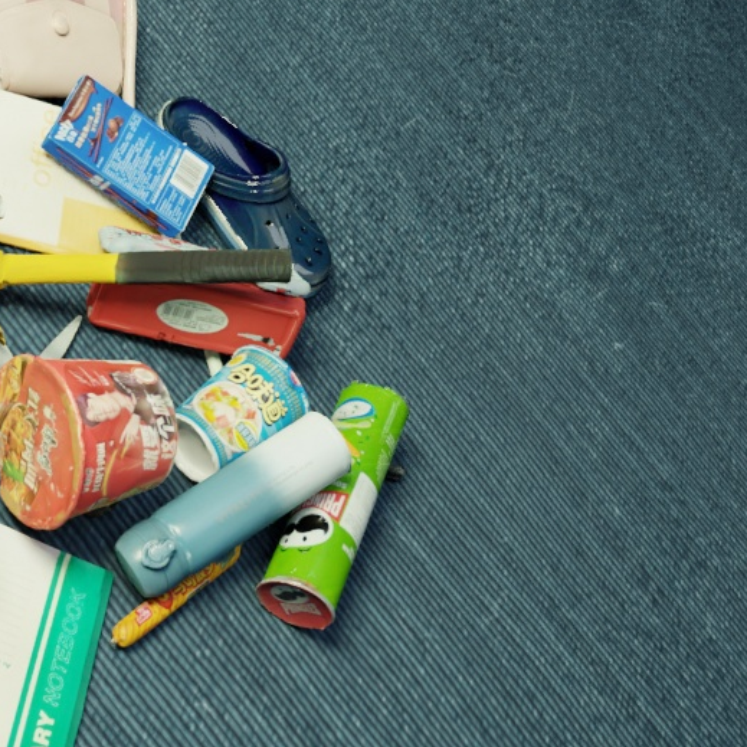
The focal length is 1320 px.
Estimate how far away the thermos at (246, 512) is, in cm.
112.1
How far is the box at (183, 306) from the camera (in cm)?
124.2
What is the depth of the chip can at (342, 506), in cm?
120.3
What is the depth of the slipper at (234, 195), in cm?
134.8
